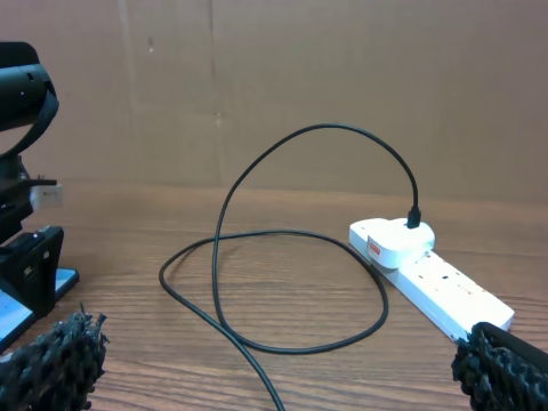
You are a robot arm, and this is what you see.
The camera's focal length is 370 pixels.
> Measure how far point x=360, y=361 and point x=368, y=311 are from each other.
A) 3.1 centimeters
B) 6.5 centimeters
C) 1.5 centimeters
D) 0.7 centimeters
B
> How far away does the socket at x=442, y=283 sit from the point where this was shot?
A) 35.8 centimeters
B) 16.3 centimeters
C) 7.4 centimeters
A
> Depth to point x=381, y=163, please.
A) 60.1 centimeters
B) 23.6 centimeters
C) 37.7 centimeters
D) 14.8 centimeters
A
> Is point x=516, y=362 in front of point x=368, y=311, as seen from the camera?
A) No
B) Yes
B
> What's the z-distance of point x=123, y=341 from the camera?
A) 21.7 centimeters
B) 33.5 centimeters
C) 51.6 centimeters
B
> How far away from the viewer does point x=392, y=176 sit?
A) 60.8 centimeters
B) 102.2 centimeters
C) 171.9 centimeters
A
